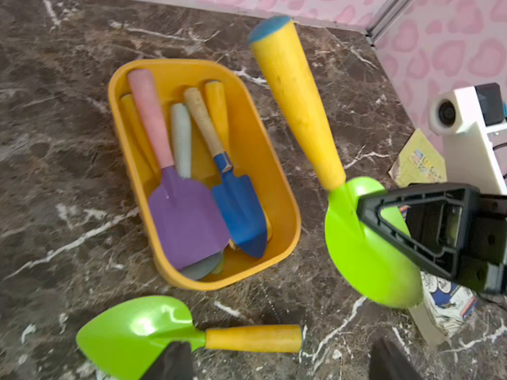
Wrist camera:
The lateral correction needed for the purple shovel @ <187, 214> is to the left.
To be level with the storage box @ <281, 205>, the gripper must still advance 10.7 in.
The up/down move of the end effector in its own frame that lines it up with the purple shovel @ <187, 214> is 4.3 in down.
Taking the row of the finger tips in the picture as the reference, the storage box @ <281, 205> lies above it.
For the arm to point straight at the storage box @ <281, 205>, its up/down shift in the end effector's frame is 4.9 in down.
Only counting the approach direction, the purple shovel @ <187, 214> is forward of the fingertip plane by 9.2 in.
